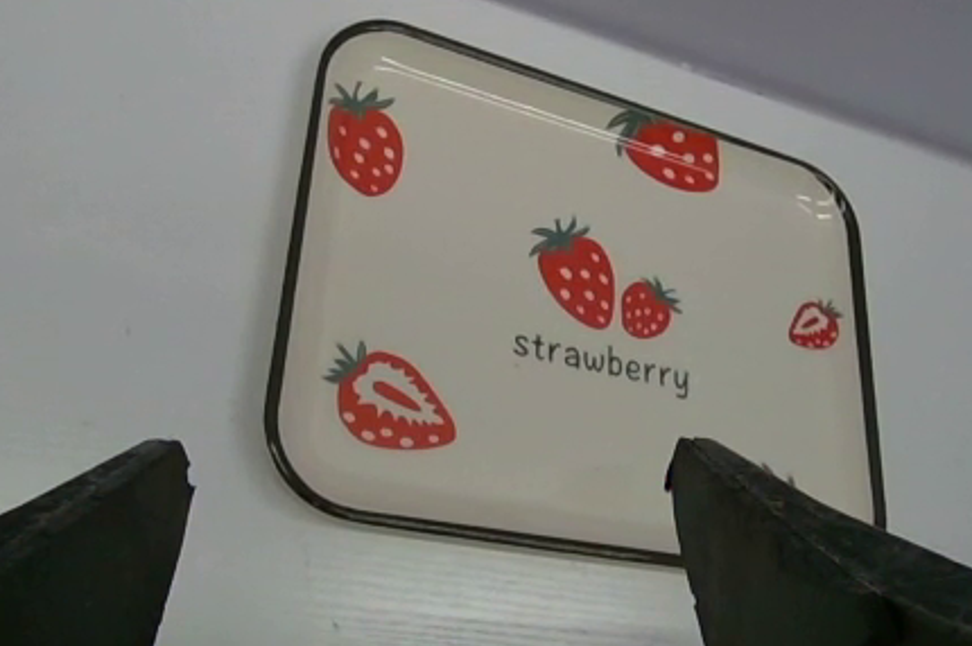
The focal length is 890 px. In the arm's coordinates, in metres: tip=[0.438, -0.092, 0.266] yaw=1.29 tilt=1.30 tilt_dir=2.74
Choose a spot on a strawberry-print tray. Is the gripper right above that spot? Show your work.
Strawberry-print tray: at (550, 278)
Going straight down, the gripper lands at: (216, 611)
Gap right in the image ≈ 0.157 m
Gap up in the image ≈ 0.177 m
Image right, in the arm's axes = (cos(yaw), sin(yaw)) = (cos(1.29), sin(1.29)) = (0.277, 0.961)
Image up, in the arm's axes = (-sin(yaw), cos(yaw)) = (-0.961, 0.277)
Move = gap right × image right + gap up × image up = 0.157 × (0.277, 0.961) + 0.177 × (-0.961, 0.277) = (-0.127, 0.200) m
New position = tip + move = (0.438, -0.092) + (-0.127, 0.200) = (0.311, 0.108) m
Length of the move = √((-0.127)² + 0.200²) = 0.237 m
Lined up (within 0.02 m)? 0.237 ≥ 0.02, so no
